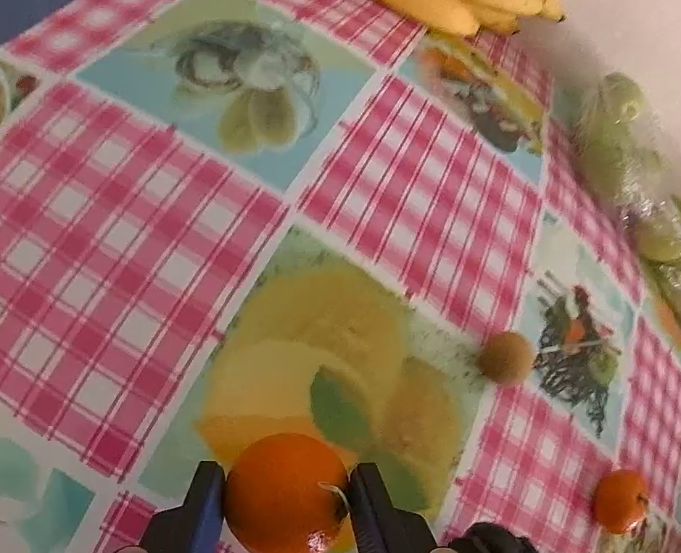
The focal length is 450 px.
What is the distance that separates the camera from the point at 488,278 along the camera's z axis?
22.5 centimetres

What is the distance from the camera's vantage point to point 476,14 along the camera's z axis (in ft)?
0.99

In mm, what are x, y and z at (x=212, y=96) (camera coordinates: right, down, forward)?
(-57, -87, 193)

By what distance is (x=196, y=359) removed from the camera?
14.8 centimetres

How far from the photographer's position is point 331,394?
0.17 m

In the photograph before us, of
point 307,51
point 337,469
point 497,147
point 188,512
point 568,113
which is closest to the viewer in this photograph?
point 188,512

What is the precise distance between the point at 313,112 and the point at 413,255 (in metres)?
0.09

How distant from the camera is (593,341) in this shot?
0.26 metres

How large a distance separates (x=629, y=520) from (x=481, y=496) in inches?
4.32

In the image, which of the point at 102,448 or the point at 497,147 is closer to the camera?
the point at 102,448

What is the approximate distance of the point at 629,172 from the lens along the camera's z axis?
274 mm

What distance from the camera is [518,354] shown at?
189 millimetres

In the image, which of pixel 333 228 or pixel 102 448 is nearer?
pixel 102 448

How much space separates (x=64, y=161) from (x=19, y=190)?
0.02 metres

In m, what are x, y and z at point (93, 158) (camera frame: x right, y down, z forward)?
(-0.097, -0.052, 0.158)

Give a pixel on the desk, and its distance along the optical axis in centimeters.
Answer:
(101, 251), 14.7 centimeters

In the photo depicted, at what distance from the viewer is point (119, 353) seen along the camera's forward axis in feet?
0.45

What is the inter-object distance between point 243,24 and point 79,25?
90 mm
